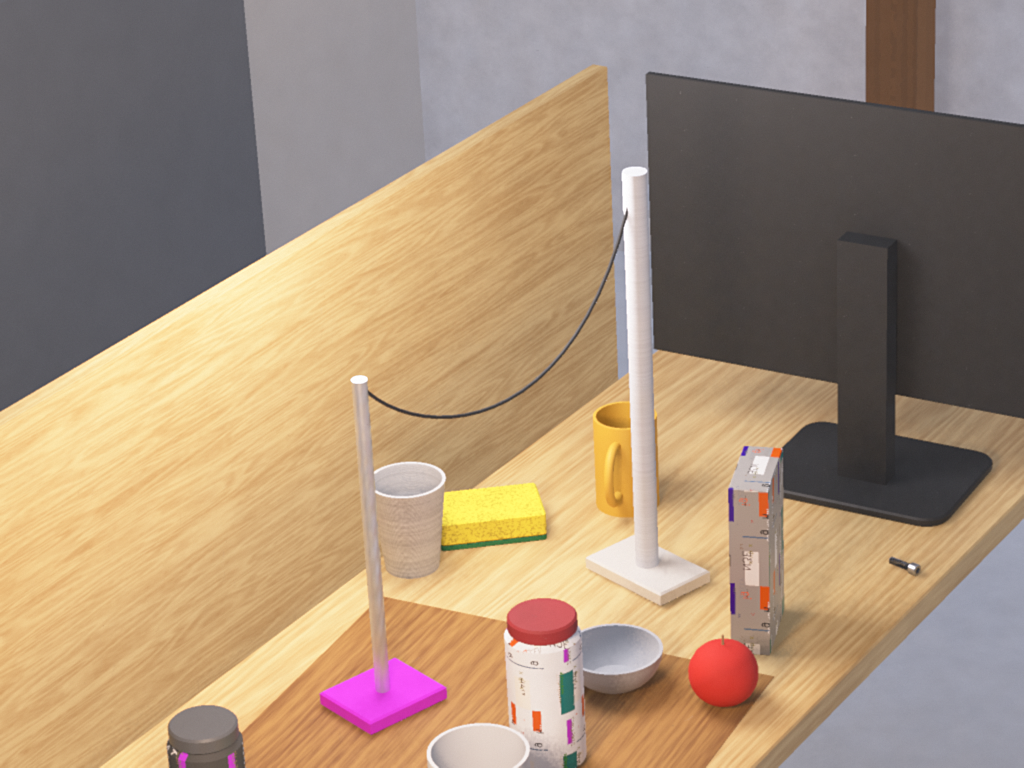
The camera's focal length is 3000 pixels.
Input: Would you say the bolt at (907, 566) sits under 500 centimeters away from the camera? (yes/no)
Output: yes
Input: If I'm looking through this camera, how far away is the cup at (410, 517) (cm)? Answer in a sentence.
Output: From where the picture was taken, the cup at (410, 517) is about 299 centimeters away.
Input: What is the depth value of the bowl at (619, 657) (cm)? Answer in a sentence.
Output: The estimated depth of the bowl at (619, 657) from the camera is 286 centimeters.
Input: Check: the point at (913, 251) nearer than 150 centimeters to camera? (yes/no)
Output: no
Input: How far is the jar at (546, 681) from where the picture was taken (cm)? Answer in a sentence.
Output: The camera is separated from the jar at (546, 681) by 264 centimeters.
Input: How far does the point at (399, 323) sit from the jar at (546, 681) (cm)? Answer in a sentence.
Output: The direct distance between the jar at (546, 681) and the point at (399, 323) works out to 76 centimeters.
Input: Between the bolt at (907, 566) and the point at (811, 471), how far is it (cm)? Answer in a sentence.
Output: The segment joining the point at (811, 471) and the bolt at (907, 566) has a length of 22 centimeters.
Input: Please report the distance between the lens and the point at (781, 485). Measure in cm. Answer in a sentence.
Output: The range from the camera to the point at (781, 485) is 287 centimeters.
